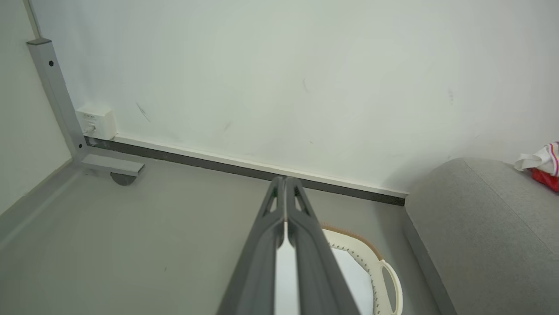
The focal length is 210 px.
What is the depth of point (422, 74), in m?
0.569
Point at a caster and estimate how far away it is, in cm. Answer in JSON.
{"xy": [123, 179], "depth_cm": 63.2}
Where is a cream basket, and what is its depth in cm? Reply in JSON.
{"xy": [371, 271], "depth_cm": 48.3}
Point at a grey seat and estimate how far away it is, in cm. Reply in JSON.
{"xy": [489, 227], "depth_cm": 43.4}
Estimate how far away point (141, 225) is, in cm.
56.2
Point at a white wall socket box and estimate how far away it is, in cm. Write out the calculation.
Pixel: (94, 123)
Endpoints: (94, 137), (98, 107)
Apparent span = √((98 - 94)² + (137 - 107)²) = 30 px
Actual span ≈ 9.6 cm
Depth = focal length · actual span / apparent span = 210 · 9.6 / 30 = 67.2 cm
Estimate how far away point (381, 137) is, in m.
0.688
